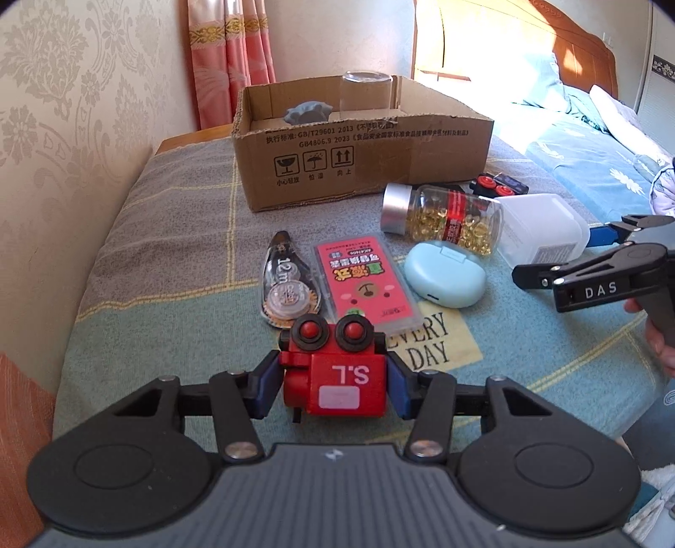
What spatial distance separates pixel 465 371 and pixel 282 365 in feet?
0.355

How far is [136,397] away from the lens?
0.248 ft

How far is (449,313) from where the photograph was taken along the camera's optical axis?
0.198m

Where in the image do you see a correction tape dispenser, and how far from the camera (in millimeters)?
(287, 282), 203 millimeters

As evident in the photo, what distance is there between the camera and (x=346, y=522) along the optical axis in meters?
0.041

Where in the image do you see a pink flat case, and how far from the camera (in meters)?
[365,284], 0.203 meters

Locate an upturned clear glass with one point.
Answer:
[368, 95]

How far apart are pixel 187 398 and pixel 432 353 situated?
139 millimetres

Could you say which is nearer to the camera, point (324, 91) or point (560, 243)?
point (560, 243)

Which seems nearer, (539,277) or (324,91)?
(539,277)

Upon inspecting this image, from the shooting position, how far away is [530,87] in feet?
3.528

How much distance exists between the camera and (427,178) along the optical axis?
29.2 centimetres

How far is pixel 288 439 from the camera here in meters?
0.146

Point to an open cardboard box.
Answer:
(358, 164)

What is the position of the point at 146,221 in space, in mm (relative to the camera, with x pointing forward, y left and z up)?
(258, 179, 59)

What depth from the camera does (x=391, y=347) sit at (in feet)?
0.597

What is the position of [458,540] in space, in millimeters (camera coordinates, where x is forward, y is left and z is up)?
(34, -20, -41)

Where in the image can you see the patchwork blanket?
(168, 236)

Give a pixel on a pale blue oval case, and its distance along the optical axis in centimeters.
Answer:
(444, 274), 19.4 centimeters

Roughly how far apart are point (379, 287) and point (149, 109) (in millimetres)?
507

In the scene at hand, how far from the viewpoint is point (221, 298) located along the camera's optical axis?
0.210m

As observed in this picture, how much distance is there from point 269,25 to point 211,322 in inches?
54.69

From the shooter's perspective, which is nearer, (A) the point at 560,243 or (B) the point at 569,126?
(A) the point at 560,243
